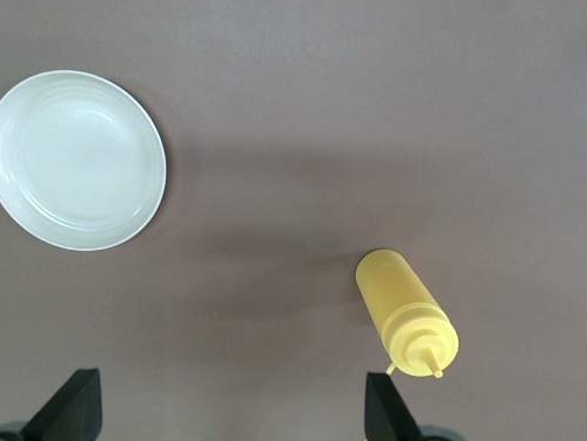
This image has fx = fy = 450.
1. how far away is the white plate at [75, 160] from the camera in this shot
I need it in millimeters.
493
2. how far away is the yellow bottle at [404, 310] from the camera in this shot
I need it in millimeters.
413
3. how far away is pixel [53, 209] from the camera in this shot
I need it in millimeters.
507
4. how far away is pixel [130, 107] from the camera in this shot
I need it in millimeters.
471
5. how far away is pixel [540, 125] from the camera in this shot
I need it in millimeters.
519
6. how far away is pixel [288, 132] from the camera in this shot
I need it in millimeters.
505
